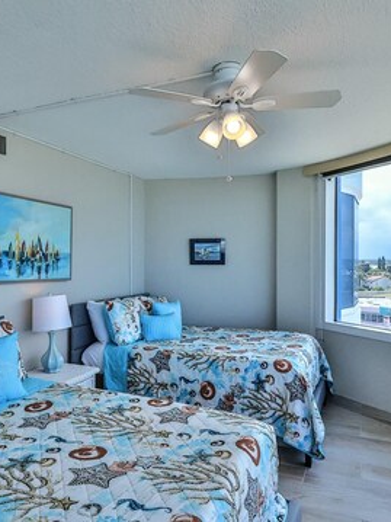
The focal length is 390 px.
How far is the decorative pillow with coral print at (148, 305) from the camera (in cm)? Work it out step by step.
Edges: (134, 303), (167, 302)
Real span ≈ 36.7 cm
Apparent span = √((167 - 134)² + (303 - 302)²) = 33 px
Distance = focal length · real span / apparent span = 390 · 36.7 / 33 = 433.7 cm
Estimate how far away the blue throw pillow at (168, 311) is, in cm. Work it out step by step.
Edges: (151, 305), (182, 319)
Real span ≈ 35.4 cm
Apparent span = √((182 - 151)² + (319 - 305)²) = 34 px
Distance = focal length · real span / apparent span = 390 · 35.4 / 34 = 406.1 cm
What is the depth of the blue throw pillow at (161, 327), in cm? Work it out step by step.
Edges: (141, 327), (181, 327)
Real span ≈ 39.9 cm
Apparent span = 181 - 141 = 40 px
Distance = focal length · real span / apparent span = 390 · 39.9 / 40 = 389.0 cm
